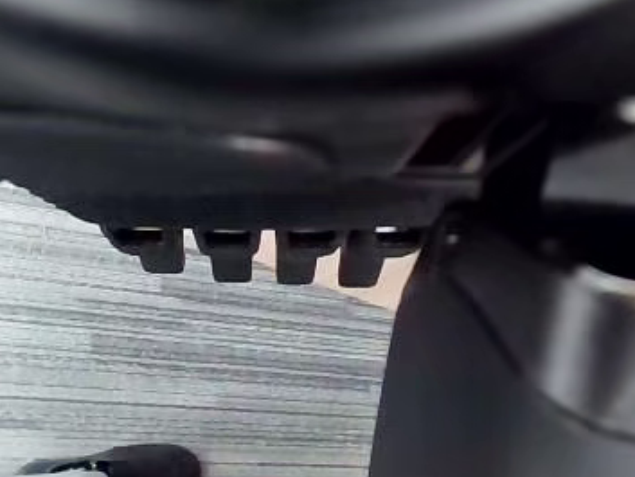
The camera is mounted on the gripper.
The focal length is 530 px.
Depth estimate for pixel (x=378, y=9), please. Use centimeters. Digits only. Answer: 4.1
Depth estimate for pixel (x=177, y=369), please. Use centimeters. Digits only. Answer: 58.8
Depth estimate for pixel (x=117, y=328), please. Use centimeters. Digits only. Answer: 57.6
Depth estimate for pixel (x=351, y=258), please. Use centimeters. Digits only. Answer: 12.2
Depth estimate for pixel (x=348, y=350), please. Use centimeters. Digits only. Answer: 68.2
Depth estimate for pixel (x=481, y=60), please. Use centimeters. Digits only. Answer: 4.3
